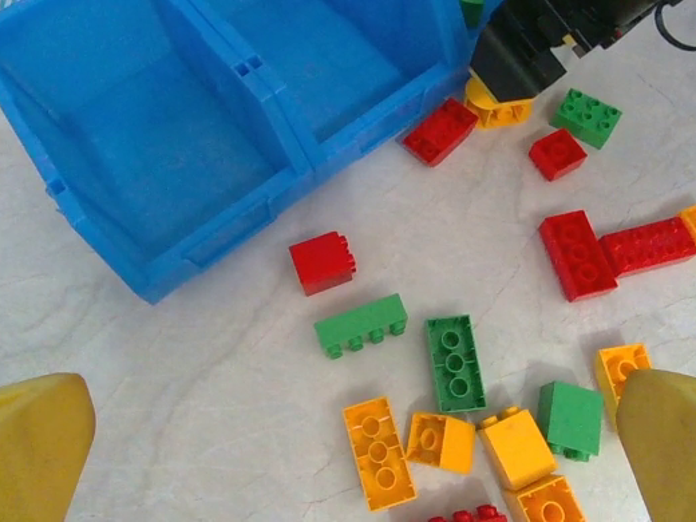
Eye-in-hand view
- Does moving the long green brick @ <350, 328> leftward, as the camera sees it, eat into the gap between it and the green lego @ <590, 119>?
= no
- If an object sitting exactly at the photo's centre swapped places with the yellow brick @ <513, 441>, which way would that object move, right or left?
= right
- Would sliding the long green brick @ <350, 328> a little leftward in the image bring it nearer to the green lego @ <590, 119>?
= no
